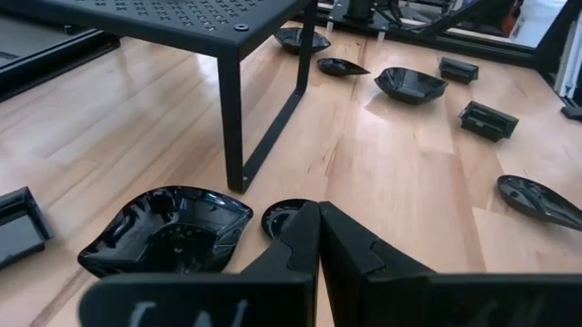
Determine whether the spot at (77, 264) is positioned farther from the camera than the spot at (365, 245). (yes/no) yes
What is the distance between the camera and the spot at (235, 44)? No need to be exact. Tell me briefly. The spot at (235, 44) sits about 17 cm away.
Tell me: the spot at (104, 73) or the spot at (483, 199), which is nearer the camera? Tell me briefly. The spot at (483, 199) is nearer the lens.
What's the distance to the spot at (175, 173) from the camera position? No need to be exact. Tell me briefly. Maybe 28 cm.
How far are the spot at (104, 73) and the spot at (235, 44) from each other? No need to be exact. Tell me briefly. Somewhere around 33 cm.
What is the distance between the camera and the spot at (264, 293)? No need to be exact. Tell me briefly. Close to 3 cm.
